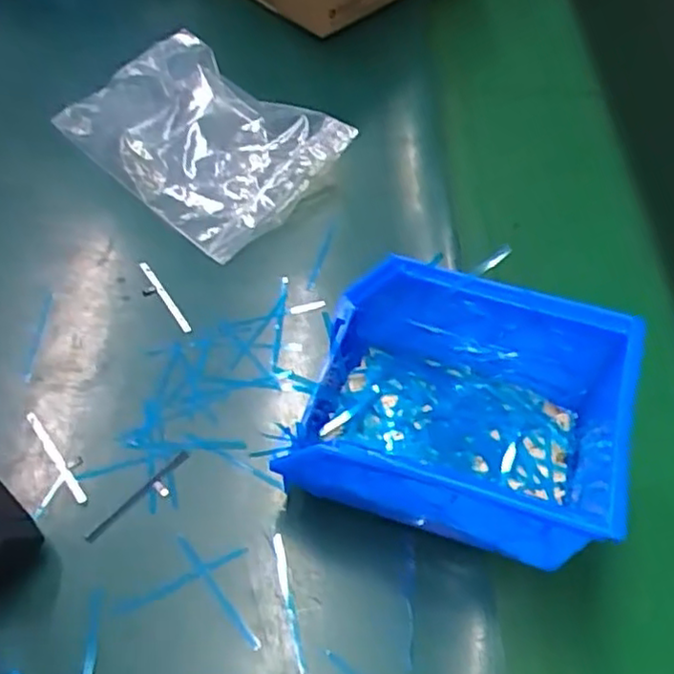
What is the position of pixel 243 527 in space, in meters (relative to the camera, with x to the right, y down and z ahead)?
(-0.043, 0.088, 0.320)

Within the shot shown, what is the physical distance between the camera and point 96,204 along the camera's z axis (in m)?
0.454

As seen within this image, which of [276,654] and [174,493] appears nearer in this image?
[276,654]

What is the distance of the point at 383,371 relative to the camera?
1.162 feet

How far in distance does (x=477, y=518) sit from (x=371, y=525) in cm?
5.5

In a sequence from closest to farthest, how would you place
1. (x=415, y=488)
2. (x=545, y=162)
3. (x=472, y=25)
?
1. (x=415, y=488)
2. (x=545, y=162)
3. (x=472, y=25)

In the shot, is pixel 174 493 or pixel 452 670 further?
pixel 174 493

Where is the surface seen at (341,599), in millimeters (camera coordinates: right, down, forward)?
(2, 115, 304)

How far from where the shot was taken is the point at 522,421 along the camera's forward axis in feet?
1.107

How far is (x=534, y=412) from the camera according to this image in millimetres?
342

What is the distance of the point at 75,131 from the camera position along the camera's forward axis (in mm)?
490

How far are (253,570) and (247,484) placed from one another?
0.137 feet

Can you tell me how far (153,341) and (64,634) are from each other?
0.154 m

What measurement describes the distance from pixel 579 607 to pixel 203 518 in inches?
6.85

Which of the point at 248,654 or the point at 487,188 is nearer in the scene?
the point at 248,654

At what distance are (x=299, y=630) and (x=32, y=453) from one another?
15.7cm

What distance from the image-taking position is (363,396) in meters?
0.344

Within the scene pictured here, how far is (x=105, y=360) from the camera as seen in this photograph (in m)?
0.379

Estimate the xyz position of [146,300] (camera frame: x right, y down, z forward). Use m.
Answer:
(-0.111, -0.022, 0.404)

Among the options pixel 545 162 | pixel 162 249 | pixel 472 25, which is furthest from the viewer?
pixel 472 25

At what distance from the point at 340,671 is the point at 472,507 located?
8.8 cm

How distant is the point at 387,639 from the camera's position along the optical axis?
29.3 cm

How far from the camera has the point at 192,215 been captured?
0.441m
